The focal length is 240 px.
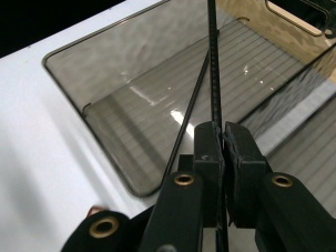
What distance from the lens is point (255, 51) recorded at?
29.5cm

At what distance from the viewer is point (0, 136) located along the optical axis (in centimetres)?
27.8

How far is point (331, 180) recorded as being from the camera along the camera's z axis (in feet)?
0.67

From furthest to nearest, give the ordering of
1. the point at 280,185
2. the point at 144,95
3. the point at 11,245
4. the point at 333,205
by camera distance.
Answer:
the point at 144,95, the point at 11,245, the point at 333,205, the point at 280,185

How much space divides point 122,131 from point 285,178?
0.694 feet

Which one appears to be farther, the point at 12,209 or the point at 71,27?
the point at 71,27

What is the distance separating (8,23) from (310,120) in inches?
16.90

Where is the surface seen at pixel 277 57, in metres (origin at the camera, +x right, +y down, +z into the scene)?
(0.137, -0.086, 0.286)

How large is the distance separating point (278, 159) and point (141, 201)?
134mm

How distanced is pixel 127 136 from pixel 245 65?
0.16 meters

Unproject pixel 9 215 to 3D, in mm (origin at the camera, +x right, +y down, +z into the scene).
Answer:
(-140, 79, 232)

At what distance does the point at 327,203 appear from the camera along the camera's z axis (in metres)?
0.19

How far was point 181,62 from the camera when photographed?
0.30m

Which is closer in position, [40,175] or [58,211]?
[58,211]

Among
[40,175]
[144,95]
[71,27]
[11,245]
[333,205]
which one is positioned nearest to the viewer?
[333,205]

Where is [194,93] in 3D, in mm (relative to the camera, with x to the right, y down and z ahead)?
(31, -36, 270)

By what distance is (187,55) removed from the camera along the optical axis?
0.30 meters

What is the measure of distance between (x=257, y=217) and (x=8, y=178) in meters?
0.26

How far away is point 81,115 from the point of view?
183 mm

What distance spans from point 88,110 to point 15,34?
20.4cm

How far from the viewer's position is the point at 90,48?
0.23 m

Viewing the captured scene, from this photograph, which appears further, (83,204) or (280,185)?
(83,204)

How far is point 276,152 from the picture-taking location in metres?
0.22
